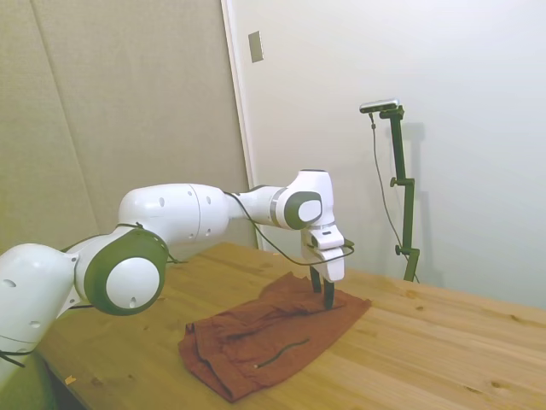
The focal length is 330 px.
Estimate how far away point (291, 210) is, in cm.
70.9
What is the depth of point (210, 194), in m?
0.57
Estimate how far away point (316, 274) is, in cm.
90.1
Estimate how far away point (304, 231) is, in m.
0.81
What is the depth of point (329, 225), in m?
0.80
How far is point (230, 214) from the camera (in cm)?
60.7
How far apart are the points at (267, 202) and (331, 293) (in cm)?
28.0
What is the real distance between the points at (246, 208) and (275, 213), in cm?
7.7
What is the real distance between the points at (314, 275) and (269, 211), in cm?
26.0
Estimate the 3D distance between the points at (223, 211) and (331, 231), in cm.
31.0
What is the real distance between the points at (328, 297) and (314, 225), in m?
0.19
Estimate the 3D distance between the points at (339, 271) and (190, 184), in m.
0.39
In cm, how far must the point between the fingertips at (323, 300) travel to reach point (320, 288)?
4.1
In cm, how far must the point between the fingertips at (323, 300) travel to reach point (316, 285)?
4.5
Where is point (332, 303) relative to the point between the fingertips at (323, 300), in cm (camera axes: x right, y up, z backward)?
1.4, 0.5, 4.6
